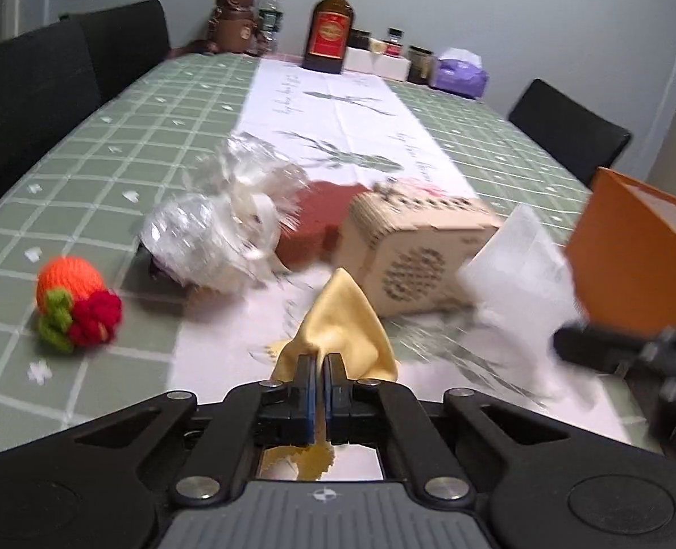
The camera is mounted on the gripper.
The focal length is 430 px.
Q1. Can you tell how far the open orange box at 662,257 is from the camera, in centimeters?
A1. 25 centimeters

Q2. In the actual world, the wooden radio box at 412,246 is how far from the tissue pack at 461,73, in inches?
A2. 37 inches

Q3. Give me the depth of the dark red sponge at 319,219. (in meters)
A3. 0.29 meters

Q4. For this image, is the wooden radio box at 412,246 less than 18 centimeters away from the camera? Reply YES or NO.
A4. NO

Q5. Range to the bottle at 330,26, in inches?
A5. 32 inches

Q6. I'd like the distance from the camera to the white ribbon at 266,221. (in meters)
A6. 0.23 meters

